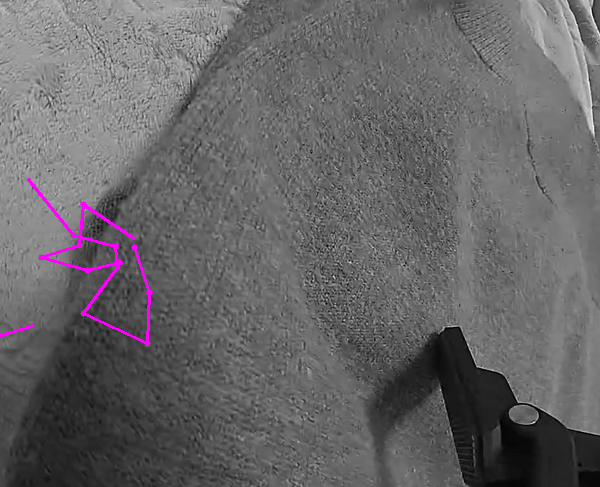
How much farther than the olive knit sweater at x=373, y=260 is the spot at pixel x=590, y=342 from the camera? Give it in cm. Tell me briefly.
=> Estimated 8.8 cm.
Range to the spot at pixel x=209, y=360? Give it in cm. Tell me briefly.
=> 7.7 cm.
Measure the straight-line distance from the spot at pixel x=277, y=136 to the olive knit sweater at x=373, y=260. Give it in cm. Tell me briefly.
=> About 4.0 cm apart.
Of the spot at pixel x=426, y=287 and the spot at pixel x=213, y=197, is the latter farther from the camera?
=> no
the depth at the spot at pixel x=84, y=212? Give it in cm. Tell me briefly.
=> 7.8 cm.
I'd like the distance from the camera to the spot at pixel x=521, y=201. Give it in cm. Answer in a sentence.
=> Its depth is about 14.8 cm.
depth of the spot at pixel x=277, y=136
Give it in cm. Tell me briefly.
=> About 9.3 cm from the camera.
